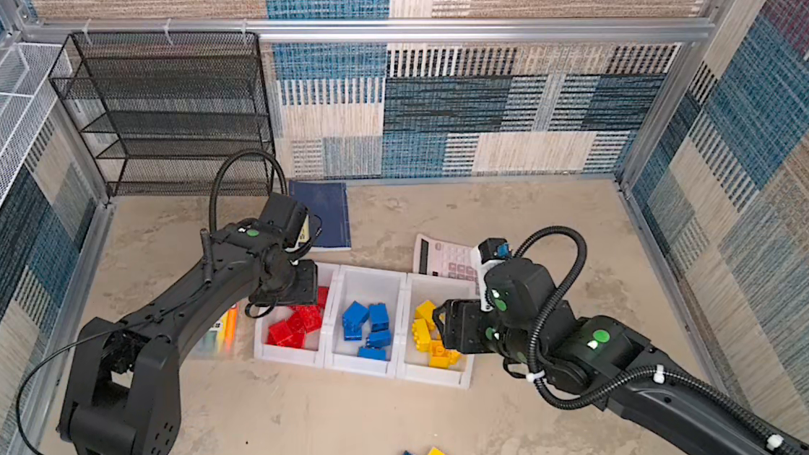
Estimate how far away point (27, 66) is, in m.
0.94
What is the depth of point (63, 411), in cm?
50.4
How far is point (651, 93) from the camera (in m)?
1.10
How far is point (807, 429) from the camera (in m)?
0.80
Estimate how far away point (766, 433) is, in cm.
45.4
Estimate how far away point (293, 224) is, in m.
0.76
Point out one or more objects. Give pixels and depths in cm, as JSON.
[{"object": "black wire shelf rack", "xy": [163, 112], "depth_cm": 111.2}]
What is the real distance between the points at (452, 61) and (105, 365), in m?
0.81
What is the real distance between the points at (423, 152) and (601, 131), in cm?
38.0
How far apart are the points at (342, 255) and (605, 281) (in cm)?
51.3
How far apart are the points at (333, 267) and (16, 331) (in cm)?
55.6
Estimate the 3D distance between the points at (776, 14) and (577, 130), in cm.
39.4
